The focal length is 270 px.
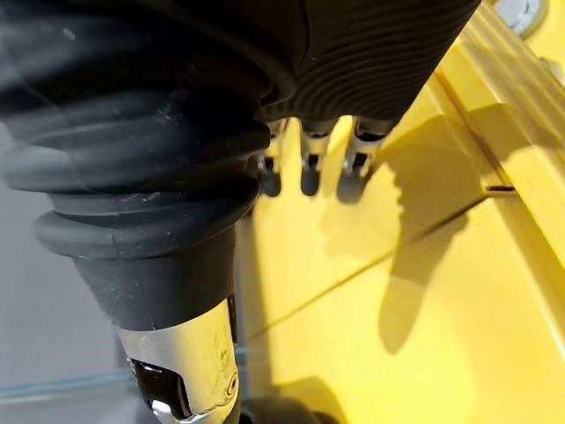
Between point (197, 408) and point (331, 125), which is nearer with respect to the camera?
point (197, 408)

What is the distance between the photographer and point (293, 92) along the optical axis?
0.070 metres

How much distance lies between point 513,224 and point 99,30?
139mm

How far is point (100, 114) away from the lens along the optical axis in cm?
4.3

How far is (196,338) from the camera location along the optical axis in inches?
2.68

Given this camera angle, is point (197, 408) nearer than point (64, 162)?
No

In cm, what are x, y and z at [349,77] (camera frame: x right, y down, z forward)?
(2.0, -4.2, 7.6)

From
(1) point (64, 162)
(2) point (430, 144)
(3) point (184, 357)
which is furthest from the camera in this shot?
(2) point (430, 144)

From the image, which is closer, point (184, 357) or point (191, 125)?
point (191, 125)

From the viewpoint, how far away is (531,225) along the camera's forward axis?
0.100 m

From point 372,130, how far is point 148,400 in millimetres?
122

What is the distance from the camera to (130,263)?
0.055 metres

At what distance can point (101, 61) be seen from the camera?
0.039 meters

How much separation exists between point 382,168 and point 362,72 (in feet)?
0.340

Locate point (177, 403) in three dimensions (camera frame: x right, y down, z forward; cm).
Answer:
(-2.8, 5.0, 7.4)

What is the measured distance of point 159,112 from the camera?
4.6 centimetres

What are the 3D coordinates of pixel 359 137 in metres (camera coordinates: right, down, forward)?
(0.037, -0.039, 0.120)

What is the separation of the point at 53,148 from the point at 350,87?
2.92 inches

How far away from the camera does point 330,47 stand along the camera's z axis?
66 millimetres

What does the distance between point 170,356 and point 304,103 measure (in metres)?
0.081

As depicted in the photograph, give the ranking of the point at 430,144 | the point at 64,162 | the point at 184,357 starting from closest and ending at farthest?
the point at 64,162 < the point at 184,357 < the point at 430,144

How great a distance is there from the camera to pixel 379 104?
8.6 centimetres
